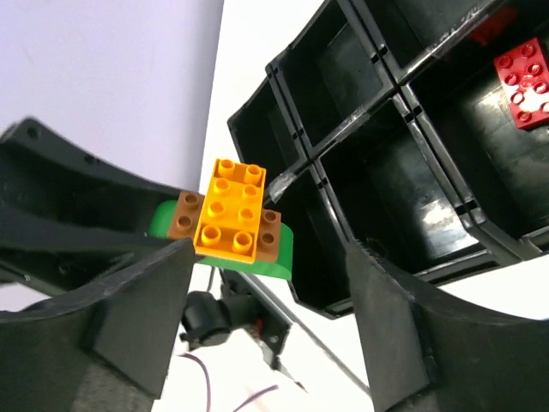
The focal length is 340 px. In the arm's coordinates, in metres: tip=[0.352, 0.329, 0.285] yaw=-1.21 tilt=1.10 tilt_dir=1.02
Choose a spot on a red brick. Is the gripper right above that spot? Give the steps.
Red brick: pixel (523, 73)
Where the gripper would land: (458, 213)
Gap right in the picture ≈ 0.024 m
Gap up in the picture ≈ 0.113 m
Picture right, in the arm's axes = (cos(yaw), sin(yaw)) = (cos(-1.21), sin(-1.21)) = (0.353, -0.936)
Picture up, in the arm's axes = (-sin(yaw), cos(yaw)) = (0.936, 0.353)
Move = gap right × picture right + gap up × picture up = 0.024 × (0.353, -0.936) + 0.113 × (0.936, 0.353) = (0.114, 0.017) m
Goal = tip + move = (0.352, 0.329) + (0.114, 0.017) = (0.466, 0.346) m
Distance to move = √(0.114² + 0.017²) = 0.115 m
Lined up (within 0.02 m)? 0.115 ≥ 0.02, so no
